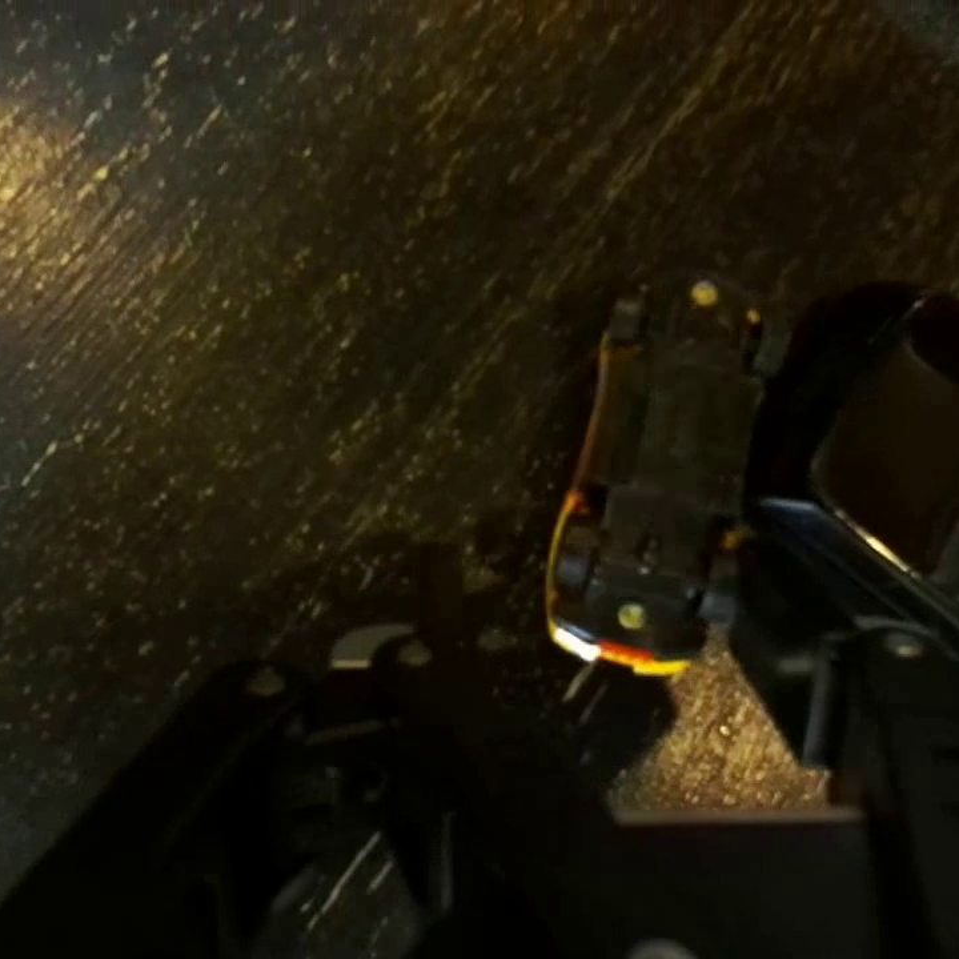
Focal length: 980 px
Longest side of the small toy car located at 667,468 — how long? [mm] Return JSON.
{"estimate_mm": 71}

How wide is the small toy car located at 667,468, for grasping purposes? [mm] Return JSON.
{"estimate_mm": 28}

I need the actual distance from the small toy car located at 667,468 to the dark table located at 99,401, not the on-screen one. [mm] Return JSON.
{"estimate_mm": 99}

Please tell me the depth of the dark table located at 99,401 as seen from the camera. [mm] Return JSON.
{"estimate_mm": 169}

